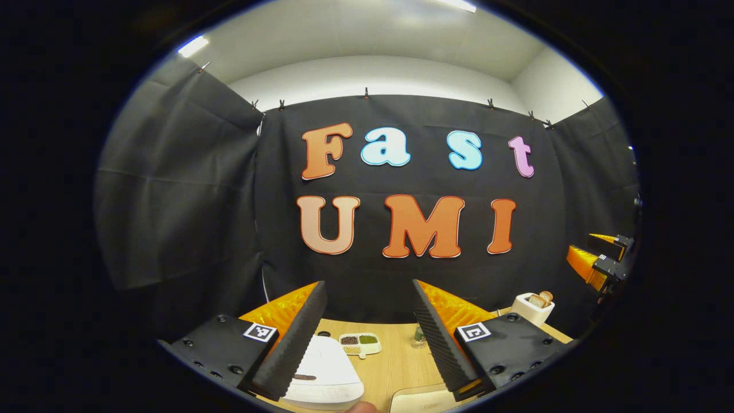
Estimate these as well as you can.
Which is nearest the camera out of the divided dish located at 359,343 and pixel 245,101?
Of the divided dish located at 359,343 and pixel 245,101, the camera is closer to the divided dish located at 359,343.
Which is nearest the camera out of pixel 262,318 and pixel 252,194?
Of pixel 262,318 and pixel 252,194, the camera is closer to pixel 262,318.
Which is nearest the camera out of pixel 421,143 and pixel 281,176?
Of pixel 421,143 and pixel 281,176, the camera is closer to pixel 421,143.
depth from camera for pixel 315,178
In camera coordinates, pixel 315,178 has a depth of 36 inches.
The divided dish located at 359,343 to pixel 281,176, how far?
From the divided dish located at 359,343 to pixel 281,176 it is 40 inches.
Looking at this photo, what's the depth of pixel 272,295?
The range from the camera to pixel 272,295 is 37 inches.
